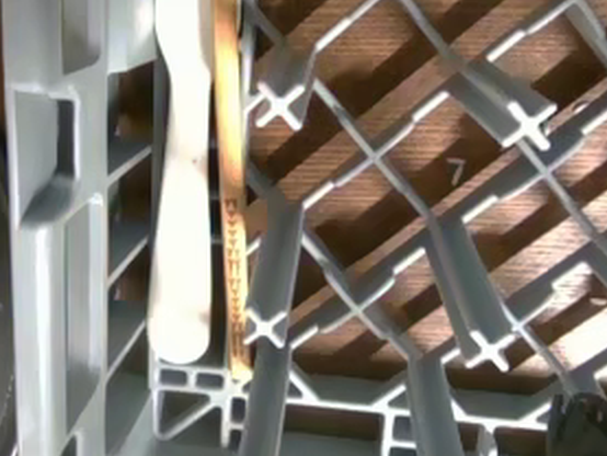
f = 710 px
shallower of point (x=413, y=266) and point (x=73, y=229) = point (x=73, y=229)
d(point (x=417, y=332), point (x=568, y=209)) (centimeters) = 8
point (x=321, y=386) depth value (centimeters) = 28
lens-to-point (x=417, y=332) distance (centimeters) = 28
depth to point (x=191, y=248) (centimeters) = 24
range to point (x=568, y=209) (centimeters) = 24
Euclidean distance point (x=463, y=191) to point (x=413, y=266) (centimeters) = 3
point (x=73, y=229) → point (x=321, y=386) length (centimeters) = 13
